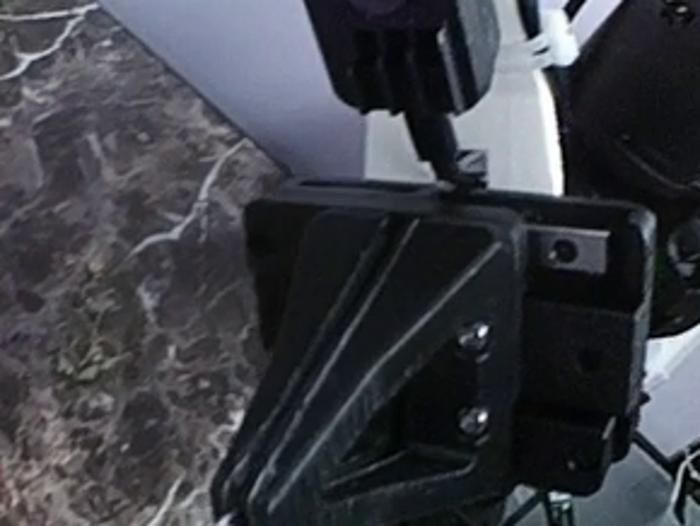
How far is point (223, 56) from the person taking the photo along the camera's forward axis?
73.2cm

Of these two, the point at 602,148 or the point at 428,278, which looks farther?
the point at 602,148

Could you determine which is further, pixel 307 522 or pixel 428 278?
pixel 428 278

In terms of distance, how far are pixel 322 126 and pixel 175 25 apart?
0.550ft

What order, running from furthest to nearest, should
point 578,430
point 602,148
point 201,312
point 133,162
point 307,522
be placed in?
1. point 133,162
2. point 201,312
3. point 602,148
4. point 578,430
5. point 307,522

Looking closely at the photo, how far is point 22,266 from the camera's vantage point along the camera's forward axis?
434mm

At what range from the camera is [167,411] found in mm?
437

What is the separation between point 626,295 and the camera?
0.589 feet

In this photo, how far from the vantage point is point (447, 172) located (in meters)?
0.194

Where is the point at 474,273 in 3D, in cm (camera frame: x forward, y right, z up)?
(16.3, 2.4, -0.2)

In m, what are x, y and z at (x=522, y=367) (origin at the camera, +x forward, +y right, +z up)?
(0.191, 0.040, -0.025)

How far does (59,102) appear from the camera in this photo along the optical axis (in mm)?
543

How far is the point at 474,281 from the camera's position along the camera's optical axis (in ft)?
0.535

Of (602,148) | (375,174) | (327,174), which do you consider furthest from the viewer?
(327,174)

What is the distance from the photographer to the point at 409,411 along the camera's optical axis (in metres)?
0.181

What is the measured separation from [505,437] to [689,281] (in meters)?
0.139

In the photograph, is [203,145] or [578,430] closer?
[578,430]

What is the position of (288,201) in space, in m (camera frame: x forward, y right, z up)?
(0.202, -0.015, 0.015)

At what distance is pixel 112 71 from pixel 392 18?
49.6 cm

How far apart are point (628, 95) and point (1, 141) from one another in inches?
15.43

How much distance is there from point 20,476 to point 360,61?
278 mm

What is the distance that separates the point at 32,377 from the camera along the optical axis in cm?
39.3

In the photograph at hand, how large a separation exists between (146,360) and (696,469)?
0.572m
